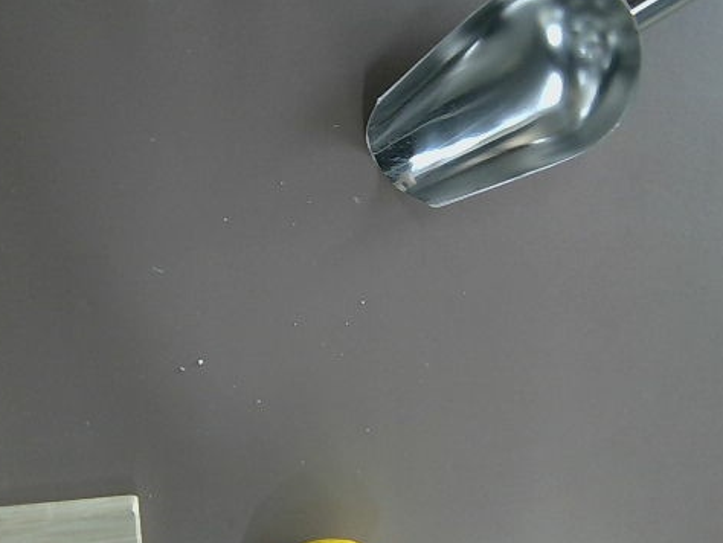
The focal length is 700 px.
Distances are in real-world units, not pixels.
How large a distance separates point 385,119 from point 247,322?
139mm

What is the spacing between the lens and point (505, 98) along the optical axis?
0.382 meters

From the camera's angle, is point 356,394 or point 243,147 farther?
point 356,394

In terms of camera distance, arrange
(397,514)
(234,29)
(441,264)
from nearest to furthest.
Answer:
1. (234,29)
2. (441,264)
3. (397,514)

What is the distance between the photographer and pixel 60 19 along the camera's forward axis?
34.4 cm

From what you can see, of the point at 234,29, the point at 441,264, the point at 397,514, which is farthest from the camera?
the point at 397,514

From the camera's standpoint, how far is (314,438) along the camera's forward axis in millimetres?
441

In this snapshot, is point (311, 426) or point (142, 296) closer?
point (142, 296)

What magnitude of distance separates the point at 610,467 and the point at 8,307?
1.337 feet

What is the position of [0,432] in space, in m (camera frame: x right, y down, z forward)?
(-0.204, 0.091, 0.392)

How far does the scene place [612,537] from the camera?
0.523 m

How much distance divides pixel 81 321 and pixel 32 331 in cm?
2.6

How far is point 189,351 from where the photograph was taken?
406 millimetres

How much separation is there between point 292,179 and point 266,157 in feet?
0.061

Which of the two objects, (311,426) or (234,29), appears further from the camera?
(311,426)

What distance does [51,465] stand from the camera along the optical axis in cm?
40.5

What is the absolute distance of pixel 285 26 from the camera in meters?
0.370

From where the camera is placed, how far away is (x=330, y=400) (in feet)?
1.431

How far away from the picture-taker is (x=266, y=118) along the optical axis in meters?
0.380

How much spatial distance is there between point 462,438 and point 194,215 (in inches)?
8.97

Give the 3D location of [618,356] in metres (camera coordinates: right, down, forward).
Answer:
(0.173, 0.057, 0.478)

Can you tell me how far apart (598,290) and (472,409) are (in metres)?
0.113

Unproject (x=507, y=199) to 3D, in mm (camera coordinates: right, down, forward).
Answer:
(87, -43, 426)
